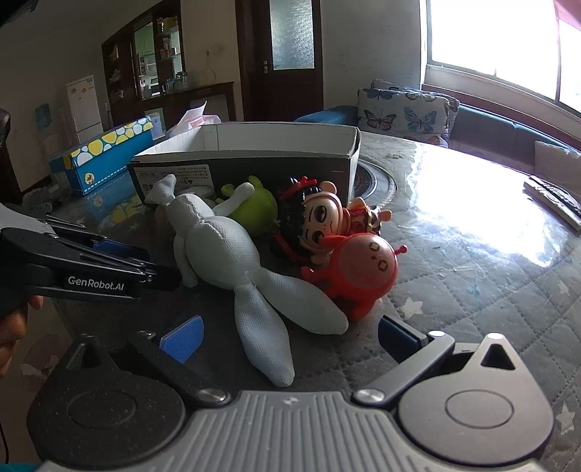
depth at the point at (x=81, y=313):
8 in
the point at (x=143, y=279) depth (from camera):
5 in
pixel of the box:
(x=254, y=152)
